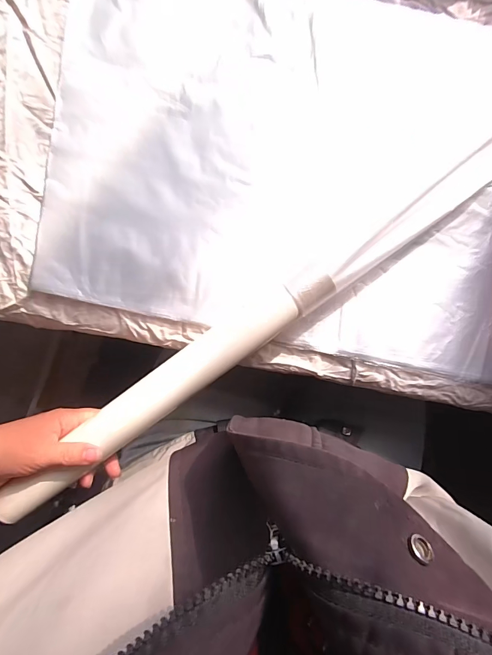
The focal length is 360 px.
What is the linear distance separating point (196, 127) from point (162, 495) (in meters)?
0.304

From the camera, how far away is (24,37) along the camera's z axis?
330 millimetres

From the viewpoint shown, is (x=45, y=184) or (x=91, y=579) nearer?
(x=91, y=579)

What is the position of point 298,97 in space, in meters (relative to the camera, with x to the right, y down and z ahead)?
(0.048, -0.204, 0.341)

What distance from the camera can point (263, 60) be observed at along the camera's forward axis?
0.339 m

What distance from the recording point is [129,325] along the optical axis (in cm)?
34.2

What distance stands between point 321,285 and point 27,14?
33.6 cm

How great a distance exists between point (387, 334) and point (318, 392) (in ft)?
0.533

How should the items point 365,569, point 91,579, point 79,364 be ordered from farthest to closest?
point 79,364 > point 91,579 > point 365,569

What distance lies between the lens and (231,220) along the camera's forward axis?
1.102 ft

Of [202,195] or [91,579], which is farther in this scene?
[202,195]

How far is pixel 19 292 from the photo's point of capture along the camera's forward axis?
0.337 meters

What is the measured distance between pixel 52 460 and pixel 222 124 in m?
0.323

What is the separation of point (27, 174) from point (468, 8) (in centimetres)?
41.9

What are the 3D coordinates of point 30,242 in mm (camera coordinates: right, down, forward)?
(-190, -72, 331)

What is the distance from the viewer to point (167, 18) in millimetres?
333

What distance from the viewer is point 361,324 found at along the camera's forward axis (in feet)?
1.121

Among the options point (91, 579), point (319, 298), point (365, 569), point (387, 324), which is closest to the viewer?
point (365, 569)

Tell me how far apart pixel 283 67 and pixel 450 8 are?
0.160 meters

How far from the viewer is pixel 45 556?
8.02 inches

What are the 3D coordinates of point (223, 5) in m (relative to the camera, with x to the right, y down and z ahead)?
(-0.019, -0.274, 0.334)

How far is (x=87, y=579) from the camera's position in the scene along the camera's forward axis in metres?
0.175

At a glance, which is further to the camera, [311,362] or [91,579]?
[311,362]
